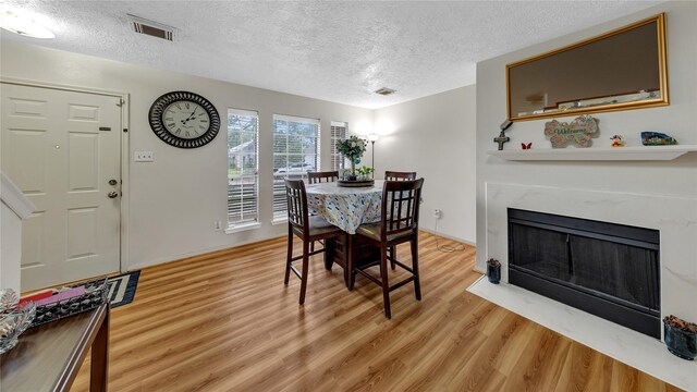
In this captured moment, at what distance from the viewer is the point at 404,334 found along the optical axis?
1806 mm

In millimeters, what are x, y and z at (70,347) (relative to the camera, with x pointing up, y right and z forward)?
(-468, -857, 772)

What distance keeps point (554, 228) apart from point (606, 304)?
64cm

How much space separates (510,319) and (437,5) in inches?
94.6

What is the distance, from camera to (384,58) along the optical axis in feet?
8.52

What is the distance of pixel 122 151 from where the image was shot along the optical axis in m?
2.76

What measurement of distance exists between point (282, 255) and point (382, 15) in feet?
9.05

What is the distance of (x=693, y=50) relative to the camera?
1604 mm

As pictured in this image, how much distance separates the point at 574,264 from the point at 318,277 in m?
2.33

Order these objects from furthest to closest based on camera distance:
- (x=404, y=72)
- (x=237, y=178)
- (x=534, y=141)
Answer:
(x=237, y=178) > (x=404, y=72) > (x=534, y=141)

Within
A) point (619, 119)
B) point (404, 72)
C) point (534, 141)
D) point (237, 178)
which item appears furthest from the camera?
point (237, 178)

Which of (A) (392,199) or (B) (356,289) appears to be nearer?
(A) (392,199)

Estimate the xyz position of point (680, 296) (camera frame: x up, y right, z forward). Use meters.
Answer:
(-0.66, 2.18, 1.65)

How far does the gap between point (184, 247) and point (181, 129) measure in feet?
4.87

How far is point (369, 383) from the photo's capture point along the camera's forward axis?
141 centimetres

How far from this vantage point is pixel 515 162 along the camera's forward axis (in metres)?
2.43

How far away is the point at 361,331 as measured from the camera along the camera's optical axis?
1.83 metres

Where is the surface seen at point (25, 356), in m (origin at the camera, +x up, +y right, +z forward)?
(-0.46, -0.93, 0.72)

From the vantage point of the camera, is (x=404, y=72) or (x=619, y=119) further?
(x=404, y=72)

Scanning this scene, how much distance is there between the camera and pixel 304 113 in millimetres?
4094

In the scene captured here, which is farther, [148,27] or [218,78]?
[218,78]

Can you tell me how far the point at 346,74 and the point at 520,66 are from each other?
180cm

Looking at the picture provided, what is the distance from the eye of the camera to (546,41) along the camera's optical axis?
2.22 m
